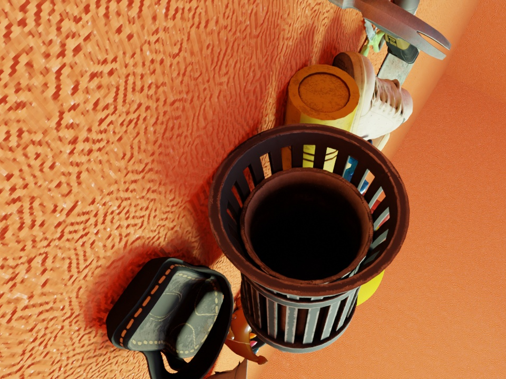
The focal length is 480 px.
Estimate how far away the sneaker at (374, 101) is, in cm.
61.7
